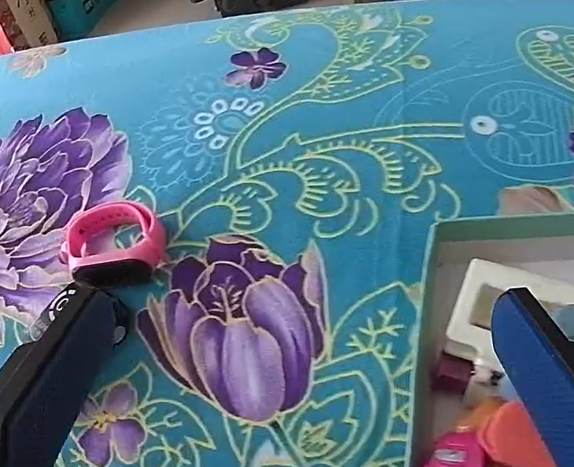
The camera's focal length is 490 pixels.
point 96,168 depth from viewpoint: 29.7 centimetres
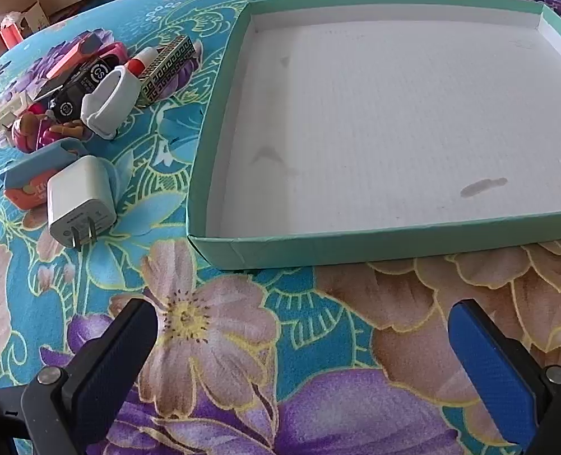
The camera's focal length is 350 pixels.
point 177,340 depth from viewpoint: 14.6 centimetres
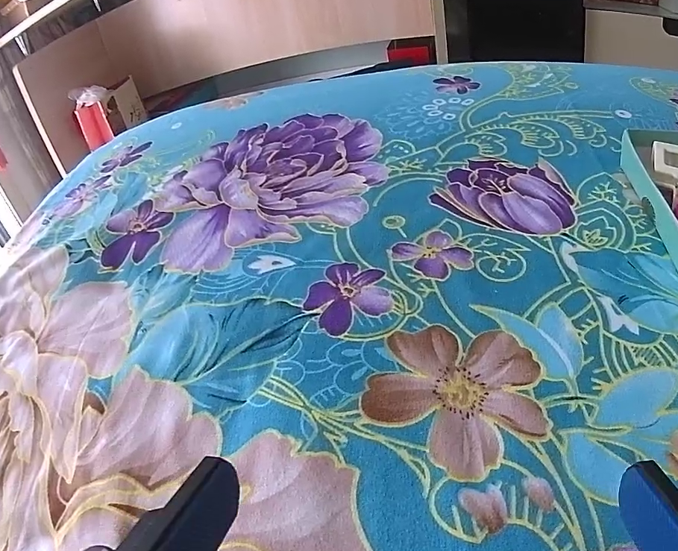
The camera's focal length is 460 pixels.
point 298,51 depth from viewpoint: 143.2 centimetres
